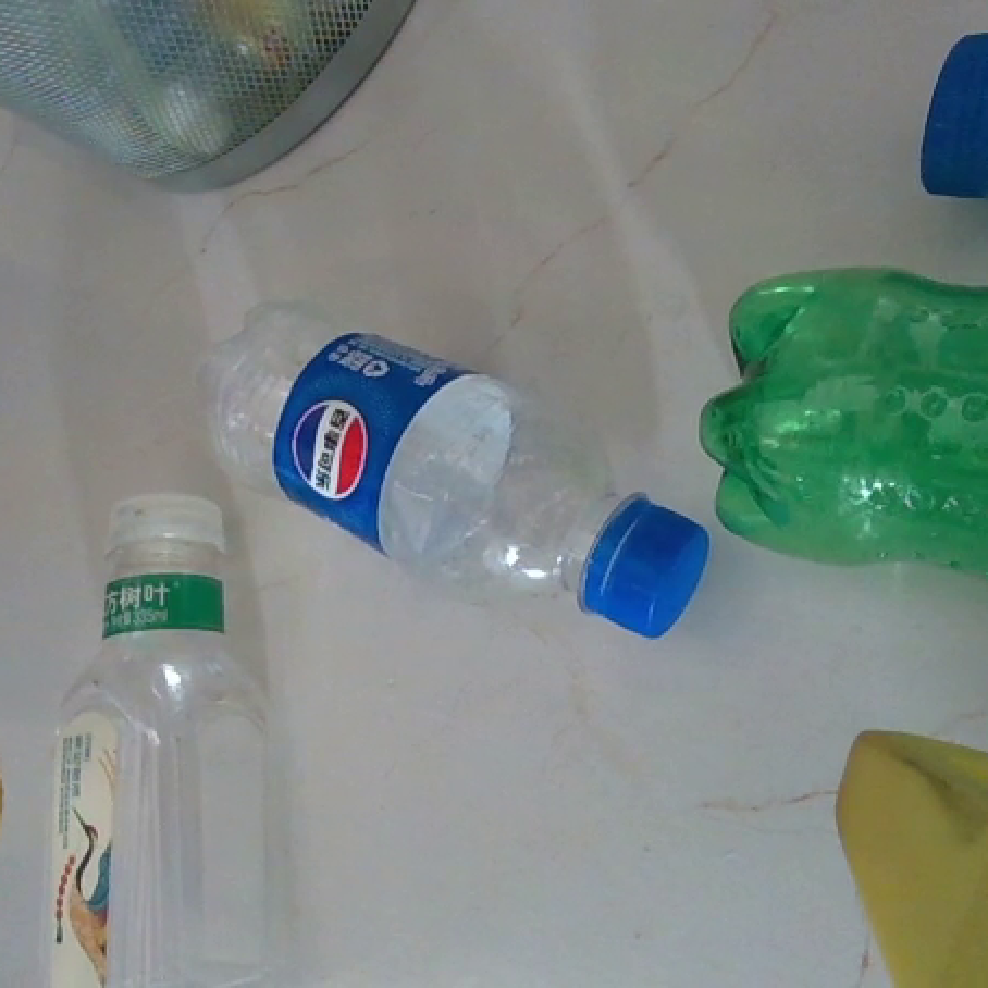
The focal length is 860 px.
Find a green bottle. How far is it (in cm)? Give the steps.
Location: (912, 416)
Edge pixels: (902, 561), (911, 276)
Size in pixels = sqrt((911 - 902)^2 + (561 - 276)^2) = 285 px
Actual size ≈ 5.5 cm
Depth = focal length * actual size / size in pixels = 860 * 5.5 / 285 = 16.6 cm
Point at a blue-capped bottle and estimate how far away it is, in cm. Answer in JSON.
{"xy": [434, 460], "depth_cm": 21.2}
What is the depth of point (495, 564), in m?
0.210
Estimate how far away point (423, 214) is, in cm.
30.2
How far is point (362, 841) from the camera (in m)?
0.263
